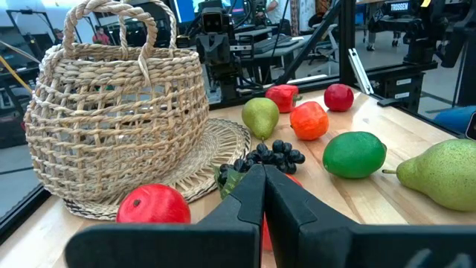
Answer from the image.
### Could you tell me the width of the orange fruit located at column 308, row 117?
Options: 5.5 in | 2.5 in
2.5 in

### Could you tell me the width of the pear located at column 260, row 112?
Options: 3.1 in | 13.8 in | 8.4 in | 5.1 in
3.1 in

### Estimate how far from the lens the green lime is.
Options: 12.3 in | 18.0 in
12.3 in

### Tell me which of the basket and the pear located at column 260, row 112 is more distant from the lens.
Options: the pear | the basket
the pear

